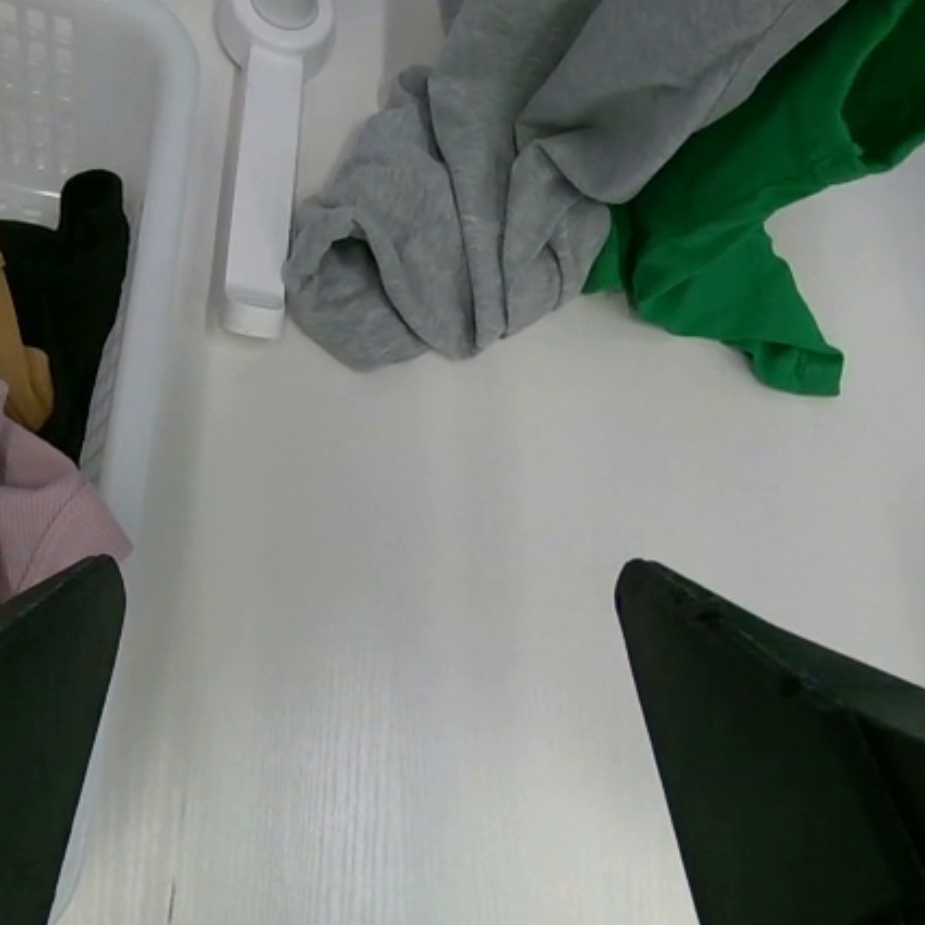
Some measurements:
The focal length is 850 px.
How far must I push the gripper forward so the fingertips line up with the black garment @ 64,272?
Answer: 172mm
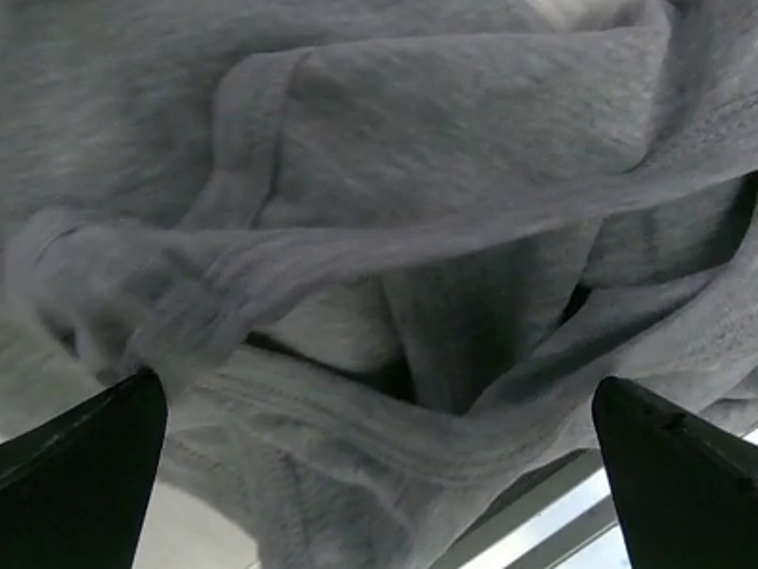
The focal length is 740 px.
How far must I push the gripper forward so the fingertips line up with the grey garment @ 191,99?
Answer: 45mm
